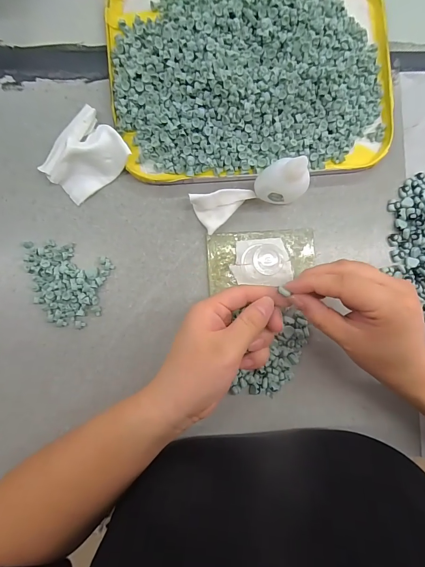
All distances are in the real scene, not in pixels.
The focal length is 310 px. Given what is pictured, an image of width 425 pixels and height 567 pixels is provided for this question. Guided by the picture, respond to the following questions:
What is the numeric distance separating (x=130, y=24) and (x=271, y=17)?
0.452 ft

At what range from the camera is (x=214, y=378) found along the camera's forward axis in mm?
220

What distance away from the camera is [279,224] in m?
0.31

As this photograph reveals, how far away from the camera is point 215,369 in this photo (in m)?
0.22

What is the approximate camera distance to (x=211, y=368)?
0.715 ft

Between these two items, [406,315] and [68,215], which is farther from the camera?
[68,215]

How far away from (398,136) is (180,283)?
0.28m

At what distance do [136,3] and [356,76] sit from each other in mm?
230

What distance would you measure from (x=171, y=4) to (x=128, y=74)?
8.6 cm

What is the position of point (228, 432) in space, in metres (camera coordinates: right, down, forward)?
(0.016, 0.146, 0.305)

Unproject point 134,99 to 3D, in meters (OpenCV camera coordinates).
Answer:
(-0.075, -0.176, 0.298)

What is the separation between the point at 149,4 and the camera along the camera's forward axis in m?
0.31

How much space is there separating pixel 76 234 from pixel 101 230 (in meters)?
0.03

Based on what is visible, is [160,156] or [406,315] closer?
[406,315]

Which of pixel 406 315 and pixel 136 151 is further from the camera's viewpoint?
pixel 136 151

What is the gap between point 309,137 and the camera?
303mm

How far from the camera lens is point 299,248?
0.31 meters

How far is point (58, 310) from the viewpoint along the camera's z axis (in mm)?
296

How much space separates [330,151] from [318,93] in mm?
55

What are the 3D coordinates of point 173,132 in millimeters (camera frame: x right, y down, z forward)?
(-37, -144, 296)

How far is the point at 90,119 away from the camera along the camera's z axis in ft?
0.98
